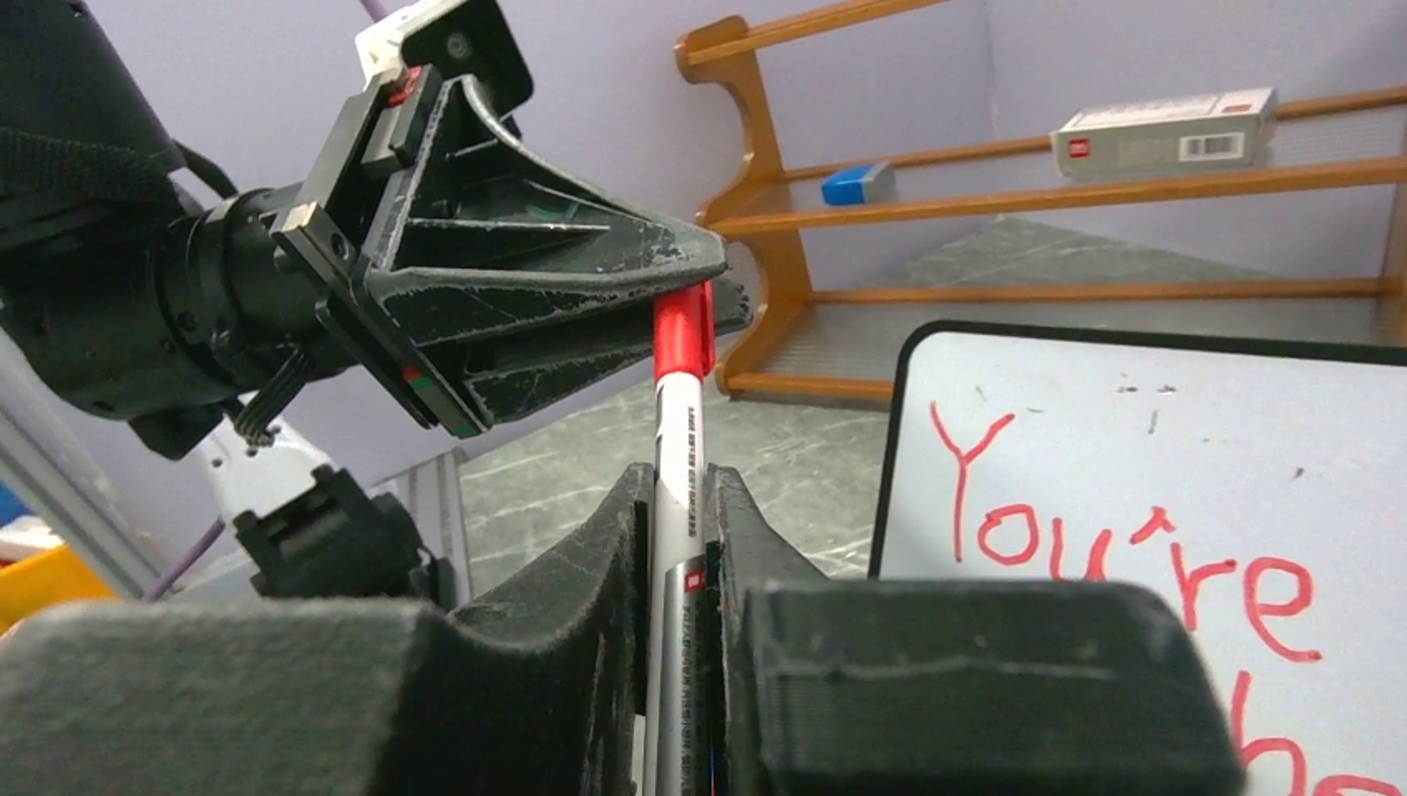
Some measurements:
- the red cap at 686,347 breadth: 1.5 cm
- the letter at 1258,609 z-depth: 22.0 cm
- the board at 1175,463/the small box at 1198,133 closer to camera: The board
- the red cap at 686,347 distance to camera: 16.4 cm
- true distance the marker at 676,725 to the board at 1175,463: 20.7 cm
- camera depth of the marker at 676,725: 10.6 cm
